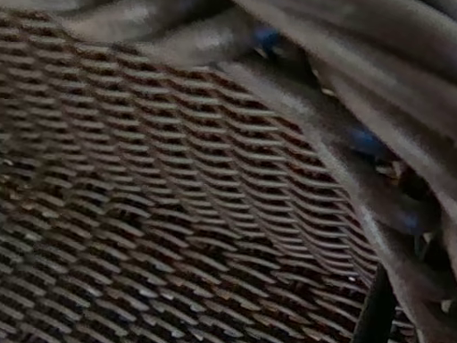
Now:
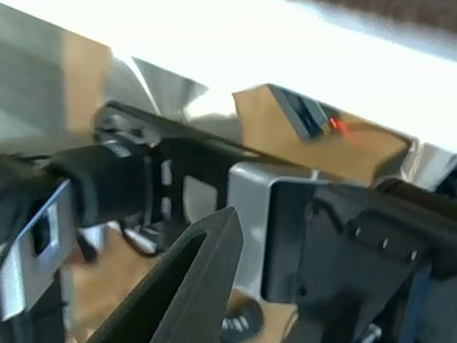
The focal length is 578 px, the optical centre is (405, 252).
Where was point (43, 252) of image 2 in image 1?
out of view
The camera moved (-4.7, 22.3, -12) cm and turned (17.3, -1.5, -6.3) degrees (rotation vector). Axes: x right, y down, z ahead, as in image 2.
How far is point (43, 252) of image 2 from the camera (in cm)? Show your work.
In image 1: out of view, so can't triangulate
Estimated depth ≈ 54.7 cm
